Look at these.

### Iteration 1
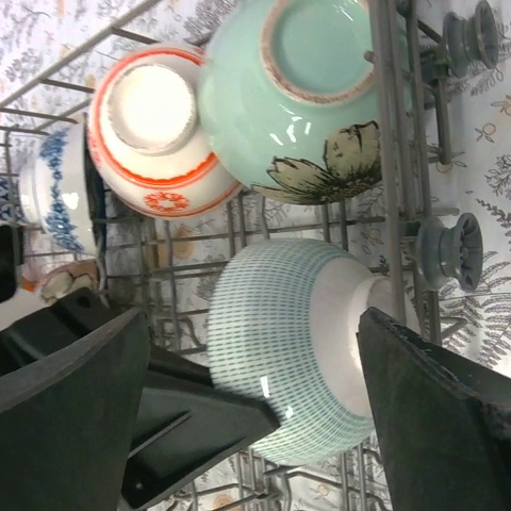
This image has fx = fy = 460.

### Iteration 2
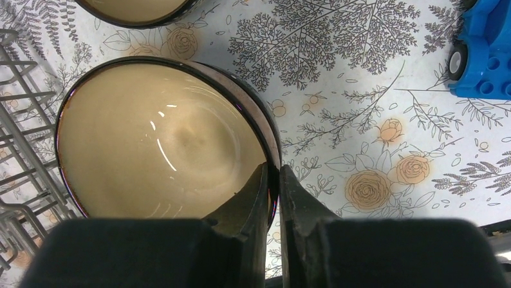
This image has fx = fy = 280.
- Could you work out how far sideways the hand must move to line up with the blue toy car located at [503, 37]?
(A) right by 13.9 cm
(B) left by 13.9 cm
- (A) right by 13.9 cm
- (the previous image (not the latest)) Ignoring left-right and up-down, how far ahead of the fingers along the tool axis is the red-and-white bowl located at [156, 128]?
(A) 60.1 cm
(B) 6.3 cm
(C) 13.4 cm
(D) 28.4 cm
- (C) 13.4 cm
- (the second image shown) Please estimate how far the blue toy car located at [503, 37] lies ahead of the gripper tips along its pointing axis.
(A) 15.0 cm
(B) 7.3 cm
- (B) 7.3 cm
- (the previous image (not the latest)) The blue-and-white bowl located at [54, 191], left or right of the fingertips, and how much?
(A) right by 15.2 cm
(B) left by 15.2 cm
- (B) left by 15.2 cm
